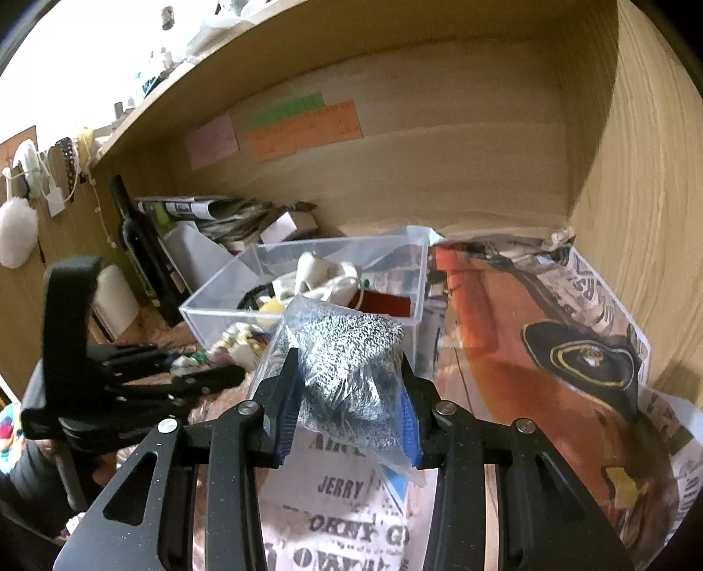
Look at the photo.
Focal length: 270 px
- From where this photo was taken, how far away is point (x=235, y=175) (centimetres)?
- 47.7 centimetres.
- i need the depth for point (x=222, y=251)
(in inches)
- It's 16.6 inches away.
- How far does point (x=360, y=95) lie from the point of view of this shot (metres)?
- Approximately 0.328 metres.
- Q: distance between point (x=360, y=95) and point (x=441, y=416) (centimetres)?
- Just about 41.7 centimetres.
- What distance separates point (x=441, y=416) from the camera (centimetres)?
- I'd say 7.2 centimetres.
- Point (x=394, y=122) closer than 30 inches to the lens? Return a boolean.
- true
